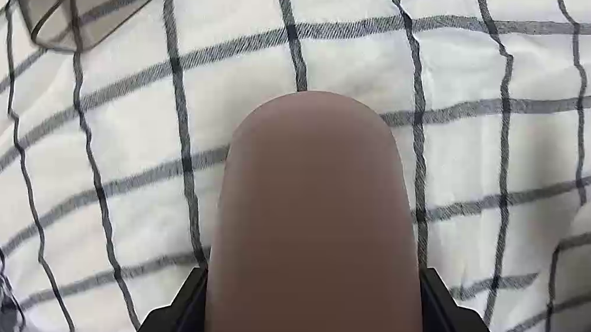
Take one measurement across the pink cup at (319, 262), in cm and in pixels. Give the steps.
Physical span ≈ 6.2 cm
Endpoints: (209, 265), (417, 261)
Span in pixels = √((417 − 209)² + (265 − 261)²) = 208 px
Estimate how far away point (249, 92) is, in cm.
17.2
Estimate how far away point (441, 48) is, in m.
0.167
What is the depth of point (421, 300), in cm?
10.0
